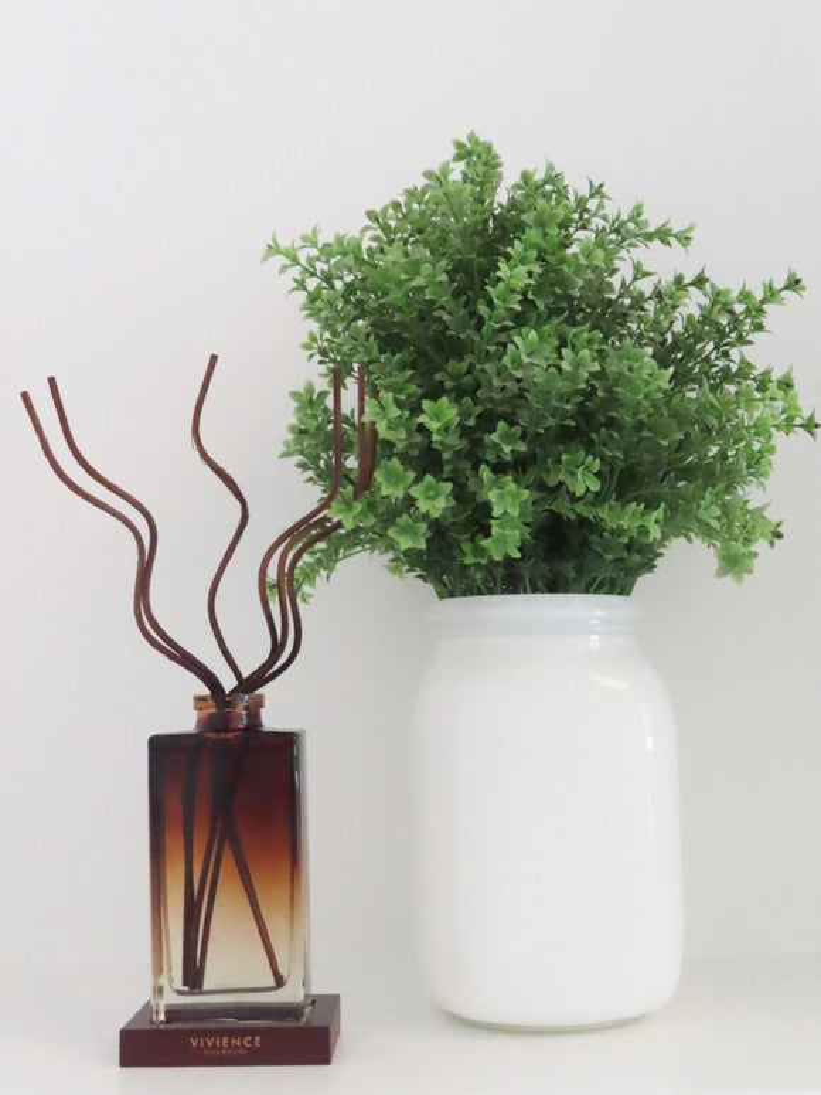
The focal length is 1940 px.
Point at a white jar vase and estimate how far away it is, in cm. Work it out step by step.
Pixel: (547, 815)
Edges: (534, 598), (559, 1027)
Size in pixels = sqrt((559 - 534)**2 + (1027 - 598)**2) = 430 px
Actual size ~ 17.2 cm
Distance from the camera = focal length * actual size / size in pixels = 1940 * 17.2 / 430 = 77.6 cm
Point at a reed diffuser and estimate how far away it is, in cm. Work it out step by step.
Pixel: (225, 798)
Edges: (214, 356), (231, 1058)
Size in pixels = sqrt((231 - 214)**2 + (1058 - 356)**2) = 702 px
Actual size ~ 27.6 cm
Distance from the camera = focal length * actual size / size in pixels = 1940 * 27.6 / 702 = 76.3 cm
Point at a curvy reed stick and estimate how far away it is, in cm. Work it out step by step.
Pixel: (183, 657)
Edges: (200, 985), (213, 356)
Size in pixels = sqrt((213 - 200)**2 + (985 - 356)**2) = 629 px
Actual size ~ 25.3 cm
Distance from the camera = focal length * actual size / size in pixels = 1940 * 25.3 / 629 = 78.0 cm
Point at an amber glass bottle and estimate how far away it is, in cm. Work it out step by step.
Pixel: (228, 867)
Edges: (228, 700), (231, 1017)
Size in pixels = sqrt((231 - 228)**2 + (1017 - 700)**2) = 317 px
Actual size ~ 12.5 cm
Distance from the camera = focal length * actual size / size in pixels = 1940 * 12.5 / 317 = 76.5 cm
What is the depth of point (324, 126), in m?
0.944
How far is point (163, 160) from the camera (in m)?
0.946
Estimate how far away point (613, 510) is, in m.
0.771
